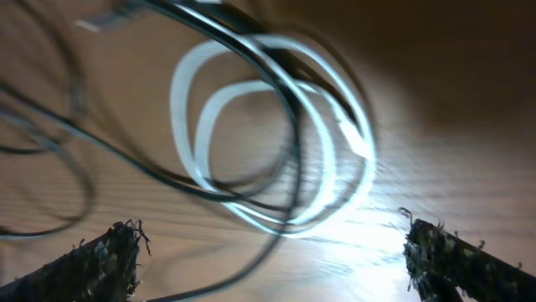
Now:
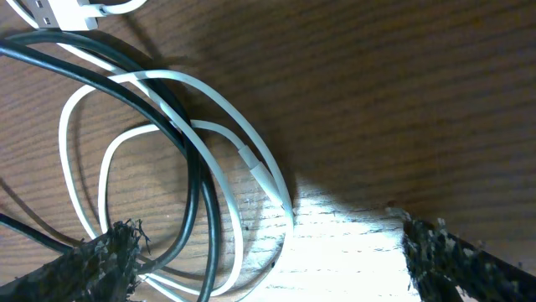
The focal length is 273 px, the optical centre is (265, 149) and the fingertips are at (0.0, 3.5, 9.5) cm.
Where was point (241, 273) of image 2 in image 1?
[316, 208]
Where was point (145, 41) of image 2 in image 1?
[257, 9]
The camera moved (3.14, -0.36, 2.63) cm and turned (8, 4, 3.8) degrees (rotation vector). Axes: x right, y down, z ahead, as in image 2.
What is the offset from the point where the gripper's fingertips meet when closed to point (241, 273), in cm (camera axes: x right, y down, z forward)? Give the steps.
Same point in image 1: (316, 208)
Lens distortion: small
Corrected for the turn = (316, 208) rotated by (-8, -4, -3.8) degrees = (303, 245)
Disparity in x = 303 - 241 = 62 px
Pixels from centre = 303 - 265 = 38 px
Depth = (focal length · move right - pixels from centre · move ahead) / disparity = (273 · 3.14 - 38 · 2.63) / 62 = (857.22 - 99.94) / 62 = 757.28 / 62 = 12.2 cm
Right of the camera = (x - centre x) · depth / focal length = (241 - 265) · 12.2 / 273 = -1.1 cm
Down from the camera = (y - centre y) · depth / focal length = (273 - 149) · 12.2 / 273 = 5.5 cm
From the fingertips = (right, down, depth) - fingertips = (-1.1, 5.5, 12.2) - (0.0, 3.5, 9.5) = (-1.1, 2.0, 2.7) cm
If I closed now, would that point be between the fingertips? no
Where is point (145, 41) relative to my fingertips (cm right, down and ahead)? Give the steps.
Same point in image 1: (257, 9)
Lens distortion: small
Corrected for the turn = (257, 9) rotated by (-8, -4, -3.8) degrees = (231, 55)
Disparity in x = 231 - 145 = 86 px
Pixels from centre = 231 - 265 = -34 px
Depth = (focal length · move right - pixels from centre · move ahead) / disparity = (273 · 3.14 - (-34) · 2.63) / 86 = (857.22 - (-89.42)) / 86 = 946.64 / 86 = 11.0 cm
Right of the camera = (x - centre x) · depth / focal length = (145 - 265) · 11.0 / 273 = -4.8 cm
Down from the camera = (y - centre y) · depth / focal length = (41 - 149) · 11.0 / 273 = -4.4 cm
From the fingertips = (right, down, depth) - fingertips = (-4.8, -4.4, 11.0) - (0.0, 3.5, 9.5) = (-4.8, -7.9, 1.5) cm
If I closed now, would that point be between the fingertips? no
